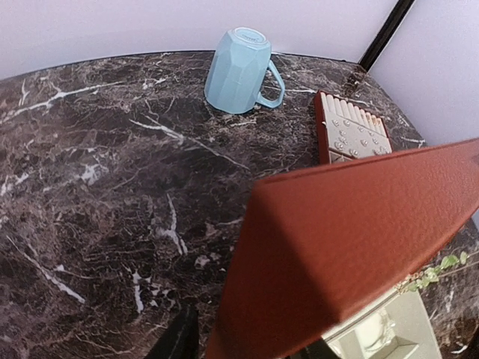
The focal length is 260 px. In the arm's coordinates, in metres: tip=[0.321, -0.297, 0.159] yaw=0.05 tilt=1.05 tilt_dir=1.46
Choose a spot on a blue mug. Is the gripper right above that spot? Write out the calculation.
Blue mug: at (242, 60)
Where the gripper would land: (239, 316)
Gap right in the picture ≈ 0.023 m
Gap up in the picture ≈ 0.288 m
Picture right, in the arm's axes = (cos(yaw), sin(yaw)) = (cos(0.05), sin(0.05)) = (0.999, 0.050)
Picture up, in the arm's axes = (-sin(yaw), cos(yaw)) = (-0.050, 0.999)
Move = gap right * picture right + gap up * picture up = 0.023 * (0.999, 0.050) + 0.288 * (-0.050, 0.999) = (0.009, 0.289) m
New position = tip + move = (0.321, -0.297) + (0.009, 0.289) = (0.330, -0.008) m
Distance to move = sqrt(0.009^2 + 0.289^2) = 0.289 m
Lined up (within 0.02 m)? 0.289 >= 0.02, so no
